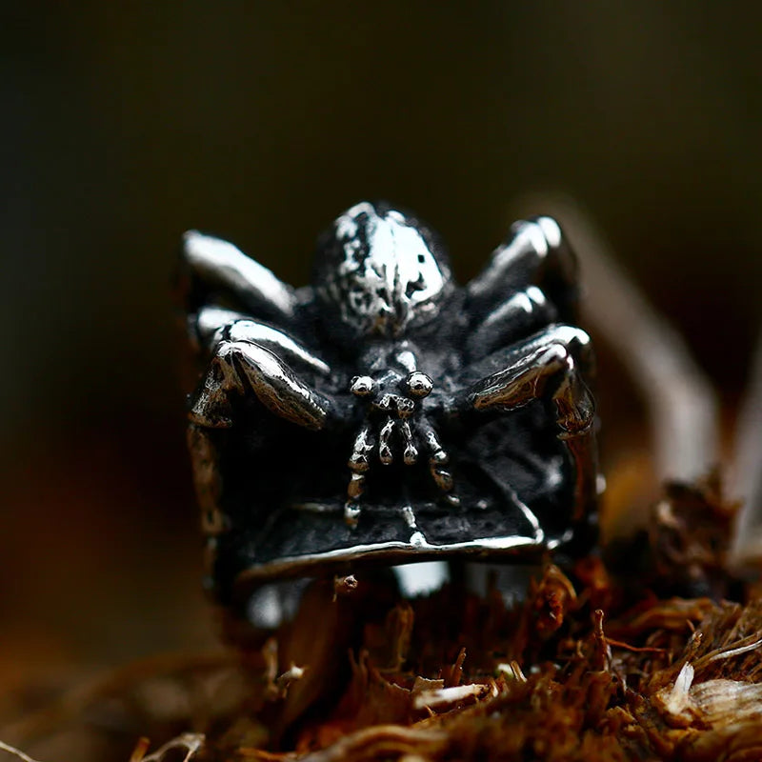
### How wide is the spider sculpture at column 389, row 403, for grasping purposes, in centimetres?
About 2.1 centimetres across.

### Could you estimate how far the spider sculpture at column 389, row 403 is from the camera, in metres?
It's about 0.078 metres away.

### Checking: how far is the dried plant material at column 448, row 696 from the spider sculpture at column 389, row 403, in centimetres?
Best guess: 1.5 centimetres.

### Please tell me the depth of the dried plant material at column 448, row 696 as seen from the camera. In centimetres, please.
About 7.4 centimetres.

